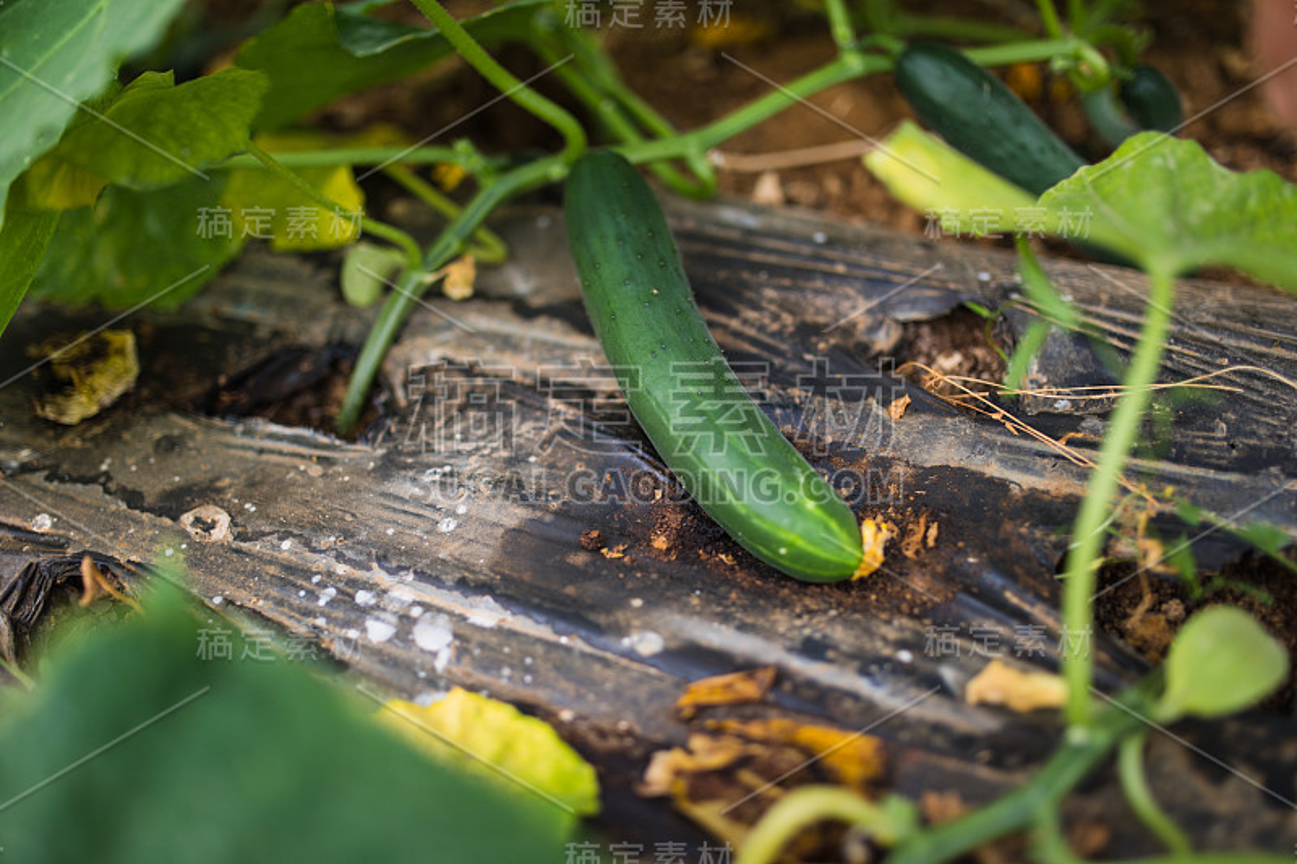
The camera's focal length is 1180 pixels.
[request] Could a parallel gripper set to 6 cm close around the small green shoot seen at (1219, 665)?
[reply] Yes.
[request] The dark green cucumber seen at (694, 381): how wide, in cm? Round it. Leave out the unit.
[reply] 4
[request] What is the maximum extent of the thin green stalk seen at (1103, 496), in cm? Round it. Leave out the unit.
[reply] 13
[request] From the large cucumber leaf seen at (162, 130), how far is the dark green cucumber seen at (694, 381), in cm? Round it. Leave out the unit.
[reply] 20
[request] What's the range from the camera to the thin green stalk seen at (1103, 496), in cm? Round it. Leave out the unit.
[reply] 33
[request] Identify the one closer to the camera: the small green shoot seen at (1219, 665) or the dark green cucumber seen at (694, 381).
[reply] small green shoot
